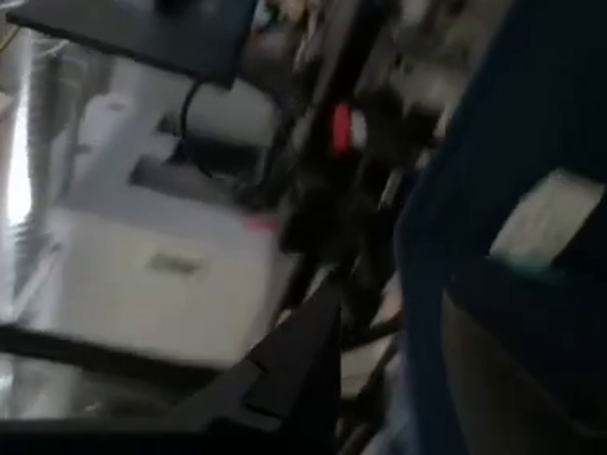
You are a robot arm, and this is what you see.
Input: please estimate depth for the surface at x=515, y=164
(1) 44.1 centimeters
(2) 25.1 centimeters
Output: 2
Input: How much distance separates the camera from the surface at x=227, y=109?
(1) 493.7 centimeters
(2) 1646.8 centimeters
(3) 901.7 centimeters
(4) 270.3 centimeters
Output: 1
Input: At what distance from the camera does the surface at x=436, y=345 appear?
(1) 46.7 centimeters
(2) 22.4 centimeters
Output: 2
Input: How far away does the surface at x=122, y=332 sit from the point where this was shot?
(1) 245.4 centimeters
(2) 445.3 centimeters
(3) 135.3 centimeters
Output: 2
